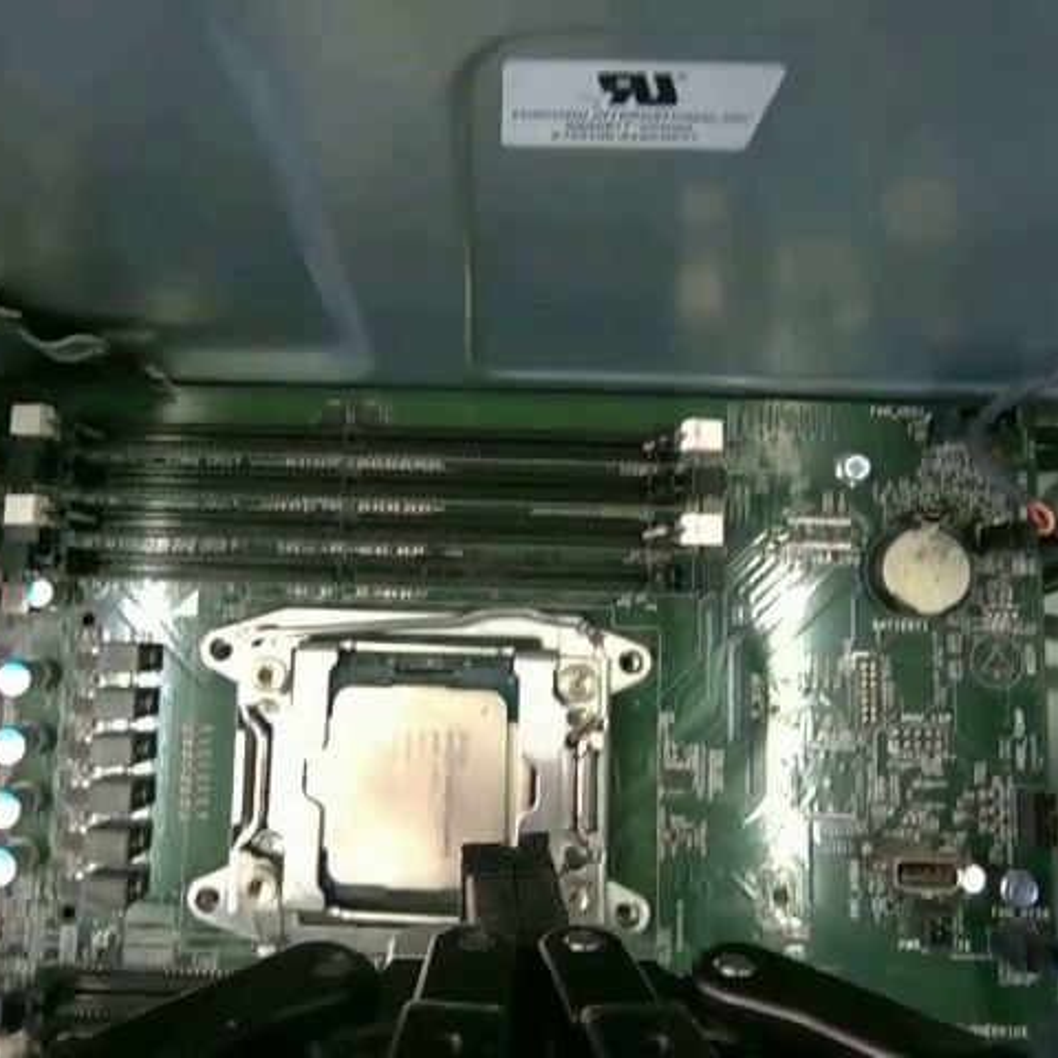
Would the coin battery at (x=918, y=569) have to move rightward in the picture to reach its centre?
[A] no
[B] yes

A

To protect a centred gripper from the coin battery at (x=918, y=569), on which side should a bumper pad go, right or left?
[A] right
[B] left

A

